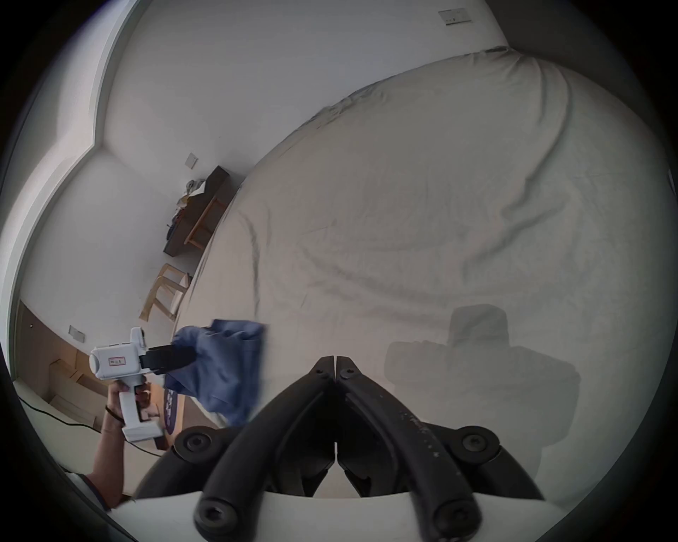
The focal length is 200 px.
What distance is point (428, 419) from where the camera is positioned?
132mm

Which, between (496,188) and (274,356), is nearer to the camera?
(496,188)

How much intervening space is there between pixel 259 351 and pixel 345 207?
0.939 feet

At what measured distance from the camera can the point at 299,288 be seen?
0.309 metres

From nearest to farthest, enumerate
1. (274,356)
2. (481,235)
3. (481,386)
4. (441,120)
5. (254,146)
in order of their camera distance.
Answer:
1. (481,386)
2. (481,235)
3. (274,356)
4. (441,120)
5. (254,146)

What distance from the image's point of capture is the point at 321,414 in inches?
2.83

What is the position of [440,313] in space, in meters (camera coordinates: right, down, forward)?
(0.096, 0.040, 0.173)

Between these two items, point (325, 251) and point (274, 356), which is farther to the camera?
point (325, 251)

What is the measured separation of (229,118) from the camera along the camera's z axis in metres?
1.020

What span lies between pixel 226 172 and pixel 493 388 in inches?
78.80

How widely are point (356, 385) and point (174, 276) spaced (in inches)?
84.61

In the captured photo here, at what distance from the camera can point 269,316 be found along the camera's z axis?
32.3 cm

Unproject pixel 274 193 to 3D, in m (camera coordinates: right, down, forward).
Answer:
(-0.217, -0.262, 0.623)

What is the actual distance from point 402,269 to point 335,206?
0.200 metres

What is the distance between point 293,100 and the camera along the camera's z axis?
0.938 metres

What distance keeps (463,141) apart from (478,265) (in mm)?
239

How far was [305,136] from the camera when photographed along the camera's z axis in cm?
86.2

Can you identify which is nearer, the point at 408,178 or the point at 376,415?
the point at 376,415

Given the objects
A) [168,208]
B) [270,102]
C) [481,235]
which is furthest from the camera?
[168,208]

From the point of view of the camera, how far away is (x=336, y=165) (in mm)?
455

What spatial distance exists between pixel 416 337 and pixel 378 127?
1.726ft

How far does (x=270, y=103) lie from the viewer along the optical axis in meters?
0.947

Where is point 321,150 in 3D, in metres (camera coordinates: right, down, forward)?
(-0.060, -0.402, 0.587)
